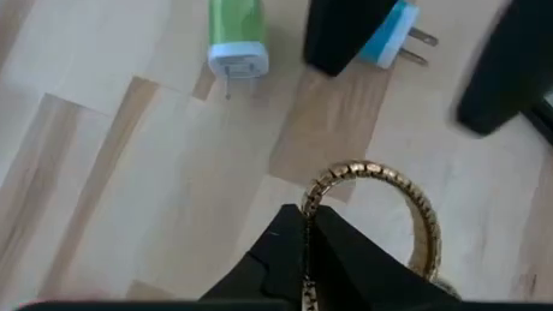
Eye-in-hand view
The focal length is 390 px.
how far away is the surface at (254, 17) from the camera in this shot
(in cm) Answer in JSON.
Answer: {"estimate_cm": 19.0}
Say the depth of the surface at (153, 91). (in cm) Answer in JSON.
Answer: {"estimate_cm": 21.3}
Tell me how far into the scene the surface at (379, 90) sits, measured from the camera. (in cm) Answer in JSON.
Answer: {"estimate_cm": 21.1}
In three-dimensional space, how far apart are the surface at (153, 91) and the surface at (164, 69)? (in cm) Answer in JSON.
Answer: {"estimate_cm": 1.4}
